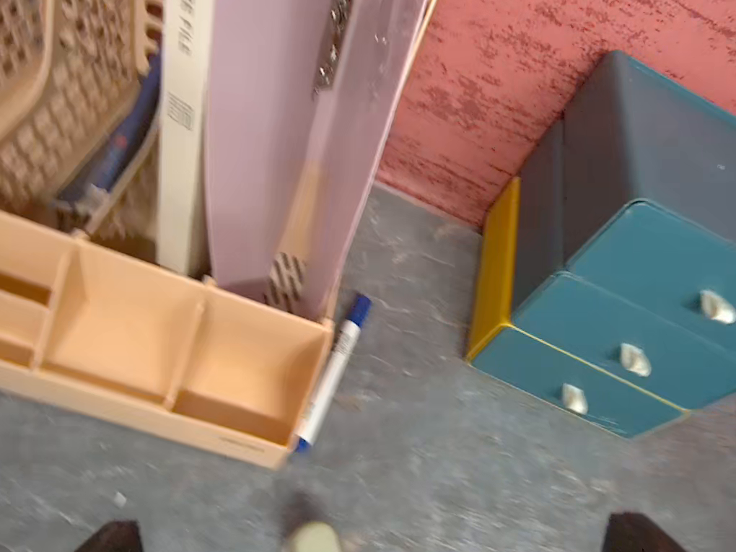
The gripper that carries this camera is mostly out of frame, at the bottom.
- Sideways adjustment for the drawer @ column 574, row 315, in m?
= right by 0.159
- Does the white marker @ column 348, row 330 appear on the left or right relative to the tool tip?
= left
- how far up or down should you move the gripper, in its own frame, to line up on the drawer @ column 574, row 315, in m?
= down by 0.119
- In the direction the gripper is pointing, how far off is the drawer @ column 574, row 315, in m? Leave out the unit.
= 0.264
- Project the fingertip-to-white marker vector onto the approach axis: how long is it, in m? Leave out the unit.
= 0.293
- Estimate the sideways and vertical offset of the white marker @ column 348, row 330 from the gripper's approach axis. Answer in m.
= left by 0.022, then down by 0.151
